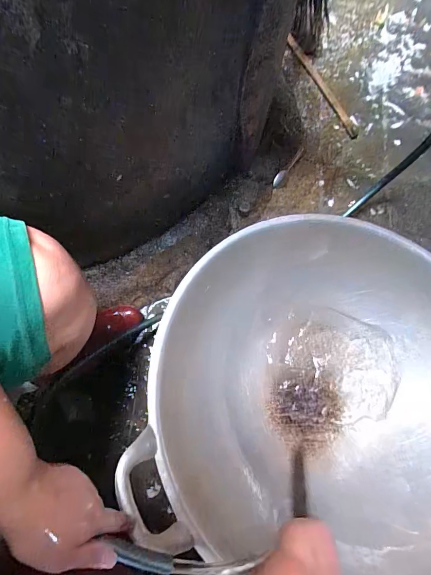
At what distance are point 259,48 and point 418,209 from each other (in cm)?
67.0

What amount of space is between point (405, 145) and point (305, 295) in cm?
62.3

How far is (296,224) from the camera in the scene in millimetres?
698

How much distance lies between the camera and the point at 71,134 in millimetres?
390

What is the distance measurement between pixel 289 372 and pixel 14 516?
599 mm

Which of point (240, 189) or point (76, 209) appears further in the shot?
point (240, 189)

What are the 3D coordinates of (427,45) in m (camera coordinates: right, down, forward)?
(0.696, -0.793, 1.088)

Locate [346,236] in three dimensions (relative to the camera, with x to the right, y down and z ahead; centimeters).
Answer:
(28.4, -11.2, 72.3)

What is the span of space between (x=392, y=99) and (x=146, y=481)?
1283 millimetres

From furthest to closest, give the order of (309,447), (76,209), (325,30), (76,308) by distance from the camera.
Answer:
(325,30) → (309,447) → (76,209) → (76,308)

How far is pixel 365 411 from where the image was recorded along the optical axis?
73.7 centimetres

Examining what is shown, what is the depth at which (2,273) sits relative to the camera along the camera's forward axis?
302 mm

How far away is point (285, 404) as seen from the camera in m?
0.74

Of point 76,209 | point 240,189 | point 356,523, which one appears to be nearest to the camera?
point 76,209

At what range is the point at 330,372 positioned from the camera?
0.77 m

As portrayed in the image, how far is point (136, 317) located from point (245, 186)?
446 mm

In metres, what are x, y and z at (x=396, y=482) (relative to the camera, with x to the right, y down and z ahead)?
(0.350, 0.377, 0.641)

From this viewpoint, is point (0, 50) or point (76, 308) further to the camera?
point (76, 308)

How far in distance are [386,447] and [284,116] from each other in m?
0.88

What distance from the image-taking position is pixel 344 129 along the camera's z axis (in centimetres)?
102.4

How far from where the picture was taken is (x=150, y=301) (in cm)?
79.3

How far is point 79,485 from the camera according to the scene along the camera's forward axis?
34.3 centimetres

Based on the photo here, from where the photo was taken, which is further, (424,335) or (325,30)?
(325,30)
